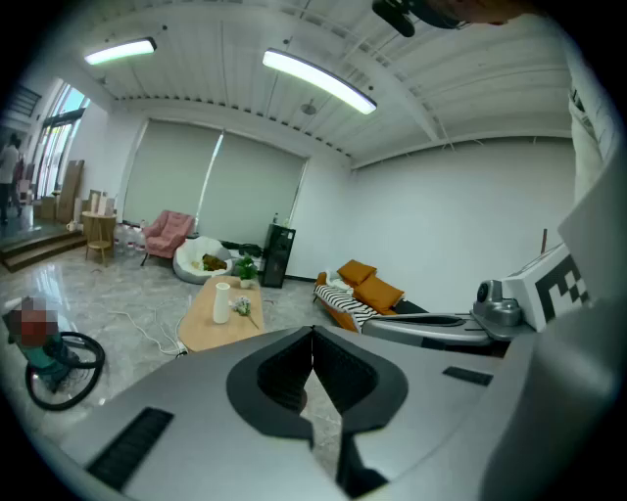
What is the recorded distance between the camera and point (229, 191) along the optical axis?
8.103ft

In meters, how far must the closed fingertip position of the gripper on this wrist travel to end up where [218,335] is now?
0.878

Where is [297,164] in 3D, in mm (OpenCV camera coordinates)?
(-314, -1830, 2816)

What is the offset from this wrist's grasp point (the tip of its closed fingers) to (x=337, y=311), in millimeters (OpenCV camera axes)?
(299, 675, 1626)

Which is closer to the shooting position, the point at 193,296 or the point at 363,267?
the point at 193,296

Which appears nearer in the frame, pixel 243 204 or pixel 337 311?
pixel 337 311

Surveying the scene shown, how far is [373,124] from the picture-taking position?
1.726 meters

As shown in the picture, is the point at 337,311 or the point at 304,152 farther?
the point at 304,152

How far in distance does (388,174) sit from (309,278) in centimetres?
258.8

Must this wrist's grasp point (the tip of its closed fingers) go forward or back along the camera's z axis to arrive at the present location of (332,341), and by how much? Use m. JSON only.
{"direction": "back", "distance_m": 0.025}

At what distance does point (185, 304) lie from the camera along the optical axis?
1318mm

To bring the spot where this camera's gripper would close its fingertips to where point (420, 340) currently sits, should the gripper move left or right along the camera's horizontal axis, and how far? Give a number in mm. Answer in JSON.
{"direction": "right", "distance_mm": 68}

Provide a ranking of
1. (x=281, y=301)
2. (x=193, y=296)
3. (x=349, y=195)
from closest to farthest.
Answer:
(x=193, y=296) < (x=281, y=301) < (x=349, y=195)

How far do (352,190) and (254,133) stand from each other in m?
2.264

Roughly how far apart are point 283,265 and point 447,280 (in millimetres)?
2300

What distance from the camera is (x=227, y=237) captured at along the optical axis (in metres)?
2.653

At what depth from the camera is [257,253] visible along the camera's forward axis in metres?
2.718

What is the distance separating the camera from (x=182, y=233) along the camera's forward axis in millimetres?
1929

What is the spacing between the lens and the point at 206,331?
0.668 metres

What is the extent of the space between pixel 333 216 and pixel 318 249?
0.777 m

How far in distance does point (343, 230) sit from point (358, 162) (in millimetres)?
1509

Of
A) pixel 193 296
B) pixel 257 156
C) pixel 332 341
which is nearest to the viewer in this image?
pixel 332 341

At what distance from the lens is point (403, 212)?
1.898 m

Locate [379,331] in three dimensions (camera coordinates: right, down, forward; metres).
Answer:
(0.056, 0.066, 0.110)

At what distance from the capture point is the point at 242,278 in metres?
1.238

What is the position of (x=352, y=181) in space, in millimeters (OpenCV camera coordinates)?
(886, -1591, 3067)

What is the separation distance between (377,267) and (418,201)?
113.0cm
